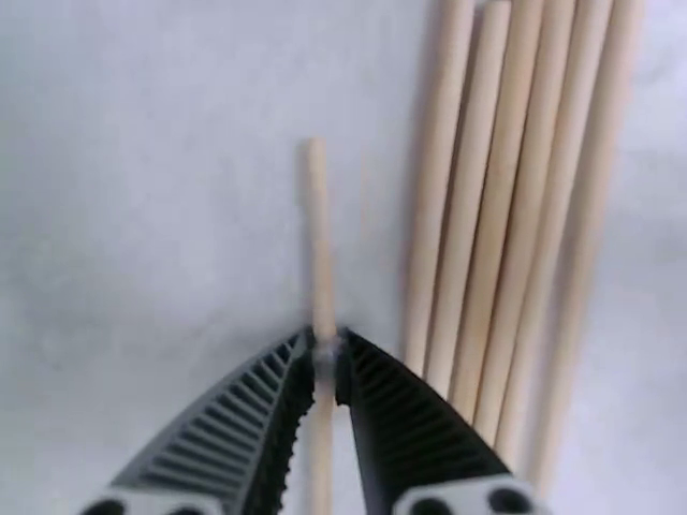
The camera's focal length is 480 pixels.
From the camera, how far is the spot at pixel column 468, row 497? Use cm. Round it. 8cm.
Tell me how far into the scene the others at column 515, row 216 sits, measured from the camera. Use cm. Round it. 12cm.
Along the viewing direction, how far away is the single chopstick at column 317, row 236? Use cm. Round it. 13cm.
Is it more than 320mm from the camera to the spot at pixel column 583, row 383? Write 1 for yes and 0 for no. 0
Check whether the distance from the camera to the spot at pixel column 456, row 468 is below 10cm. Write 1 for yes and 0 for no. 1
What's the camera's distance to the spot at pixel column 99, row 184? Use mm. 123mm.
